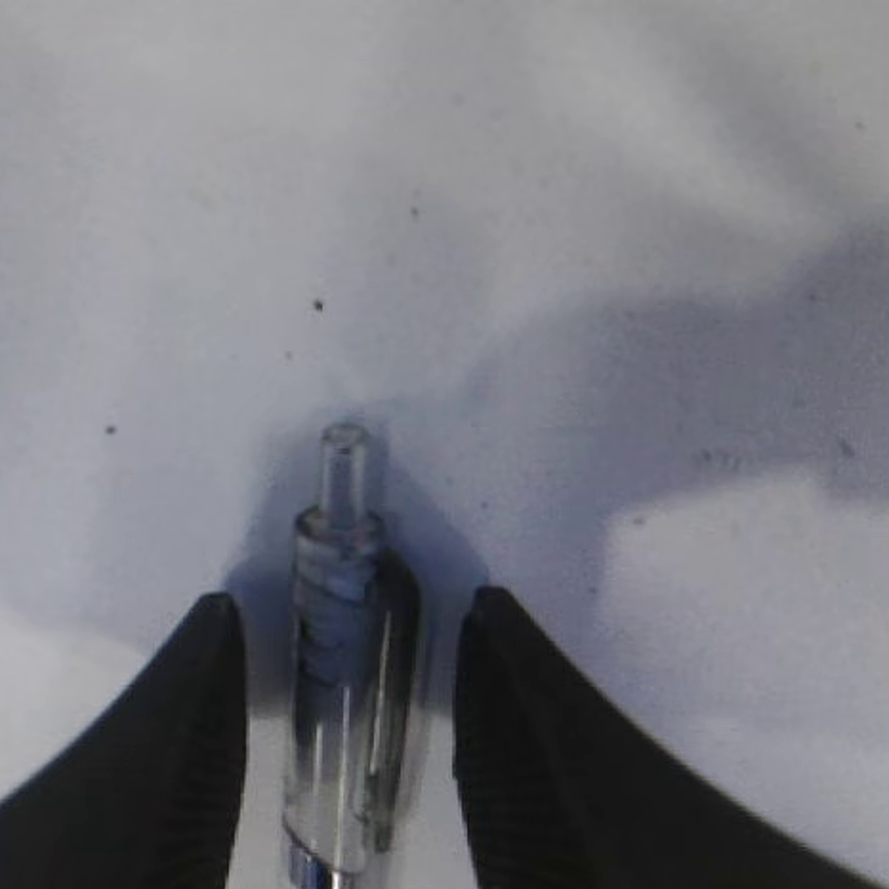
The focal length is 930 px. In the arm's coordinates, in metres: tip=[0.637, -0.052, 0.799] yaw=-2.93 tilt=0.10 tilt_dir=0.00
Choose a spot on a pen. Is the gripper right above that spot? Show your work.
Pen: pixel (340, 661)
Where the gripper would land: (343, 617)
Error right in the picture ≈ 0.000 m
Error up in the picture ≈ 0.001 m
Picture right, in the arm's axes = (cos(yaw), sin(yaw)) = (cos(-2.93), sin(-2.93)) = (-0.978, -0.210)
Picture up, in the arm's axes = (-sin(yaw), cos(yaw)) = (0.210, -0.978)
Move = error right × picture right + error up × picture up = 0.000 × (-0.978, -0.210) + 0.001 × (0.210, -0.978) = (0.000, -0.001) m
Goal = tip + move = (0.637, -0.052) + (0.000, -0.001) = (0.637, -0.053) m
Length of the move = √(0.000² + (-0.001)²) = 0.001 m
Lined up (within 0.02 m)? 0.001 < 0.02, so yes
